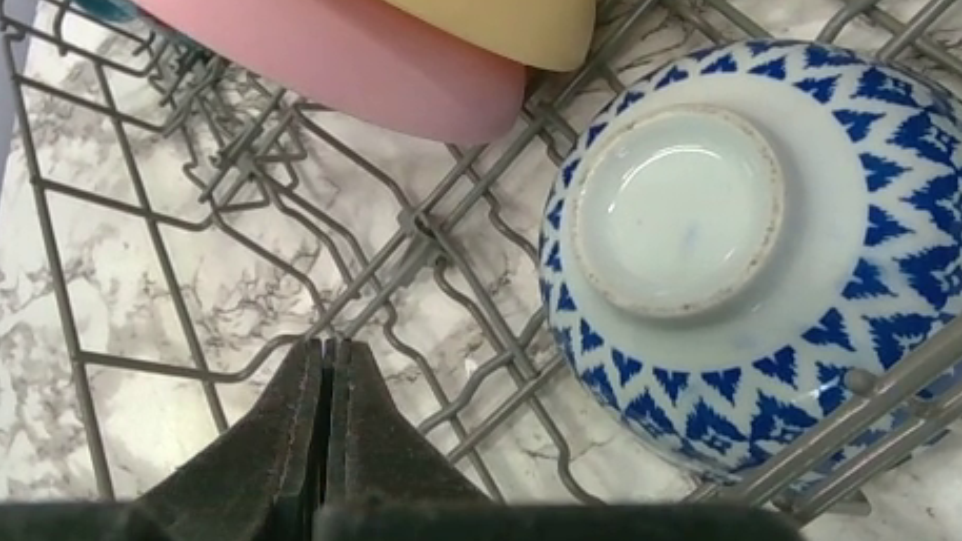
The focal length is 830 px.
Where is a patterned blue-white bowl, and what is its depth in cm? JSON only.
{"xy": [777, 213], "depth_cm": 16.5}
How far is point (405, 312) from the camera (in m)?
0.32
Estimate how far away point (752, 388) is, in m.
0.17
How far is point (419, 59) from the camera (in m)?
0.21
